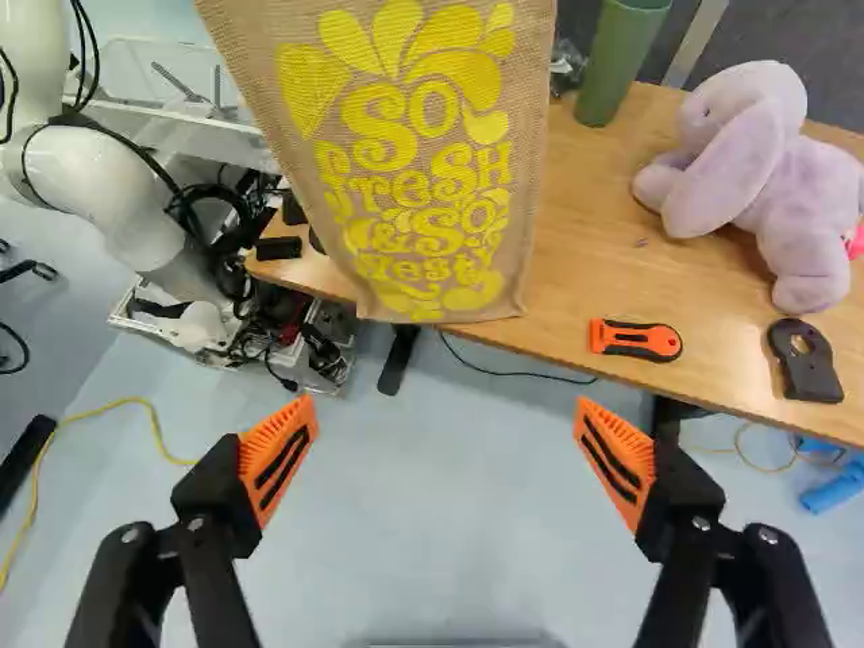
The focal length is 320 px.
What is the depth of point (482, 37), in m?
0.191
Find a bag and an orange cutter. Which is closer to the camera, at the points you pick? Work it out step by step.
Bag: pixel (438, 177), depth ≈ 25.4 cm
Orange cutter: pixel (637, 339), depth ≈ 39.8 cm
Comparison: 25.4 < 39.8
Closer: bag
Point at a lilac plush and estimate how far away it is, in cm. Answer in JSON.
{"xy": [758, 182], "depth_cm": 36.3}
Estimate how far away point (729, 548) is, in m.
0.100
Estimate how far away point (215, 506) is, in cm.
10.8
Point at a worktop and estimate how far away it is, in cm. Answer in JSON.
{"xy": [579, 277], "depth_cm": 45.1}
